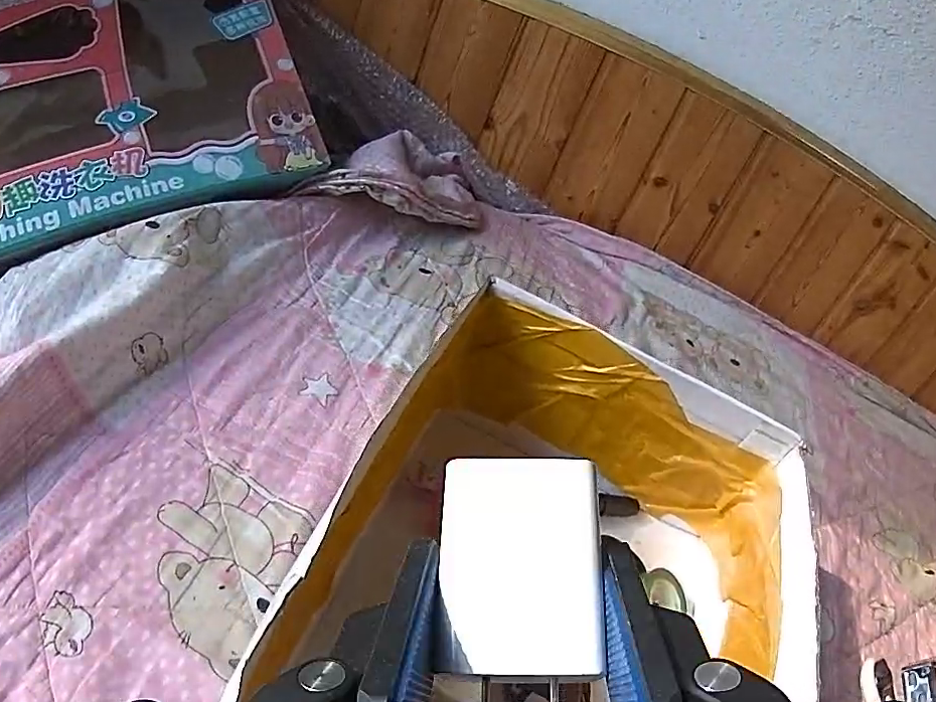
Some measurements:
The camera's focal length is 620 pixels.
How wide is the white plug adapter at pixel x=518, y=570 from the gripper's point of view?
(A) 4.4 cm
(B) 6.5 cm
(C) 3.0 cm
C

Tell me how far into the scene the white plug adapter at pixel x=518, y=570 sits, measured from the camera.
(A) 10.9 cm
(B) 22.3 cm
A

